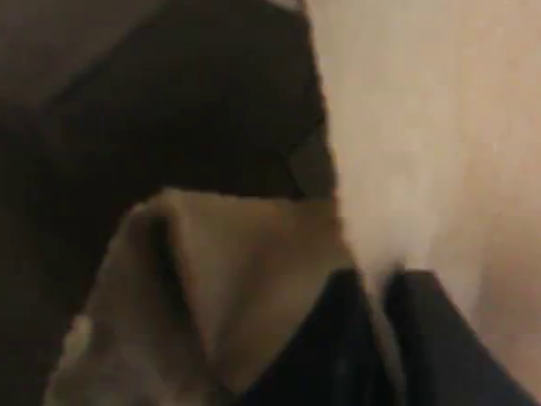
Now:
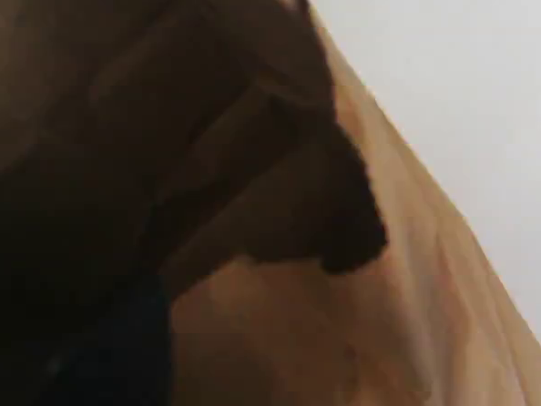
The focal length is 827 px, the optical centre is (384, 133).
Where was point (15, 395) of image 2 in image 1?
on the gripper
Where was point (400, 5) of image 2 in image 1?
out of view
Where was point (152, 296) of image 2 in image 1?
on the gripper
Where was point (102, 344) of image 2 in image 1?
on the gripper
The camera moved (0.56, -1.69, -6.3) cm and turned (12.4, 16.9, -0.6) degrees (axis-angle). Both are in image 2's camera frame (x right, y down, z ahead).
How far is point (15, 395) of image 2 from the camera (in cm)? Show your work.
In image 1: it moves with the camera, so can't triangulate
Estimated depth ≈ 8.0 cm
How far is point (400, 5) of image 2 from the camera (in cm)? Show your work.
In image 1: out of view, so can't triangulate
Estimated depth ≈ 41.9 cm
